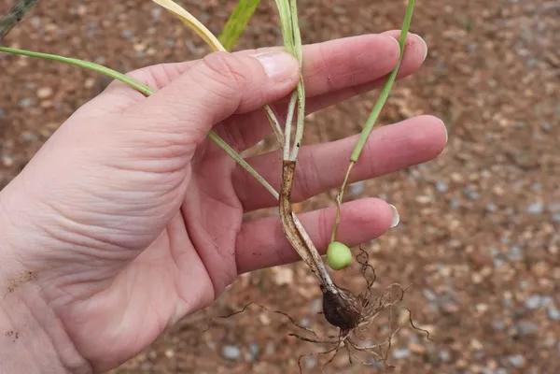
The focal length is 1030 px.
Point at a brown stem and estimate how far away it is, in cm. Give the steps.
Position in the image: (300, 231)
Opposite edges: (284, 161), (332, 293)
Size in pixels = √((332 − 284)² + (293 − 161)²) = 140 px
Real size ≈ 5.0 cm
Distance = focal length × real size ÷ size in pixels = 1030 × 5.0 ÷ 140 = 36.8 cm
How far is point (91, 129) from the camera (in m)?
0.344
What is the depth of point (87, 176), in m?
0.335
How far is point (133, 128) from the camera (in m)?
0.333
